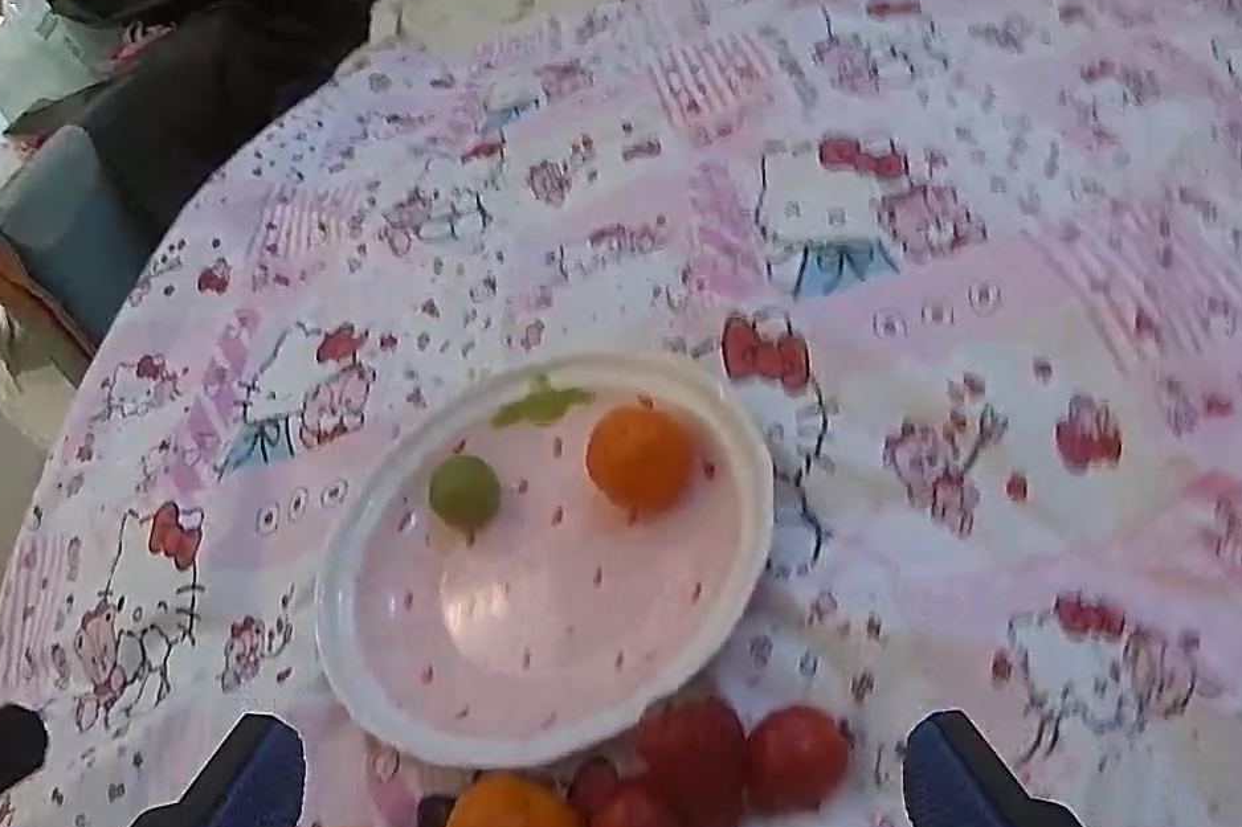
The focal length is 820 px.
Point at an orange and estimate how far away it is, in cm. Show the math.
Position in the image: (641, 457)
Edges: (601, 418), (686, 494)
Size in the image = sqrt((686 - 601)**2 + (494 - 418)**2) = 114 px
Actual size ~ 4.6 cm
Distance = focal length * actual size / size in the image = 820 * 4.6 / 114 = 33.1 cm
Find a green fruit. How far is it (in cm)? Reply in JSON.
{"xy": [465, 488], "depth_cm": 35.6}
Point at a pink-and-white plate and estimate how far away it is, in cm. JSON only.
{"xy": [372, 666], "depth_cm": 32.1}
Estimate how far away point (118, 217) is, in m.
0.60
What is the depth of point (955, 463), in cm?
28.2
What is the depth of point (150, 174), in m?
0.64
